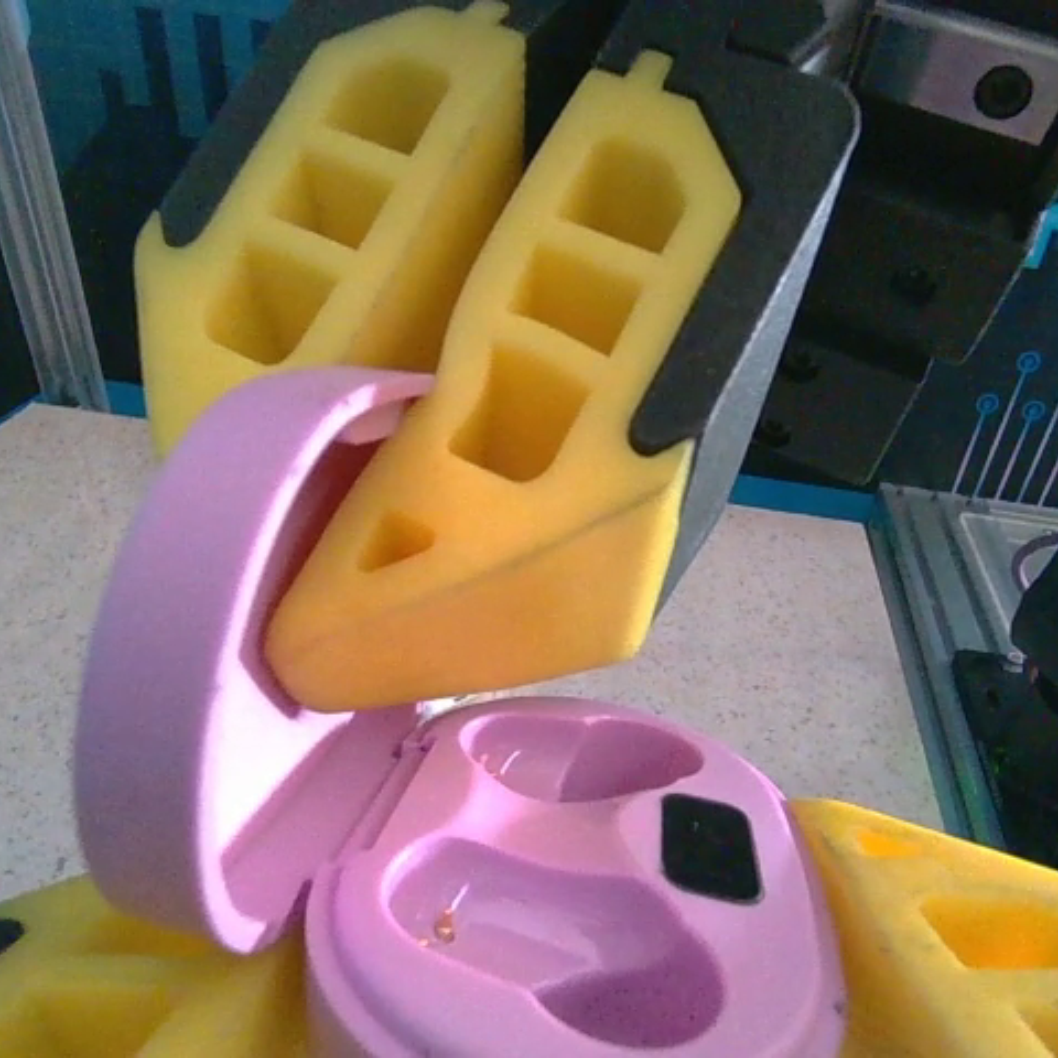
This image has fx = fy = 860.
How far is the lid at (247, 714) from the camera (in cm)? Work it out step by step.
Actual span ≈ 3.6 cm
Endpoints: (238, 951), (260, 380)
Span in the image = √((260 − 238)² + (951 − 380)²) = 571 px
Distance = focal length × actual span / span in the image = 860 × 3.6 / 571 = 5.4 cm
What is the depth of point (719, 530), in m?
0.661
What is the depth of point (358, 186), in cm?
8.0
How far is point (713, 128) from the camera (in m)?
0.075
